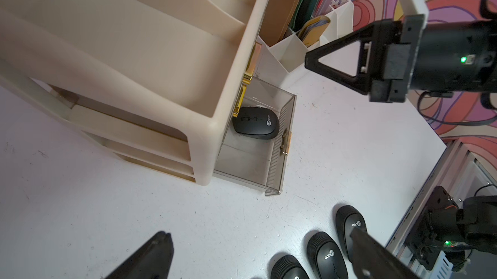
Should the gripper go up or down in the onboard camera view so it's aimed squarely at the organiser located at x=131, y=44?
Up
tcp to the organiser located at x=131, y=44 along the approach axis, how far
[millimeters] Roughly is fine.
87 millimeters
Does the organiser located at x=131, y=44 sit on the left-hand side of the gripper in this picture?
Yes
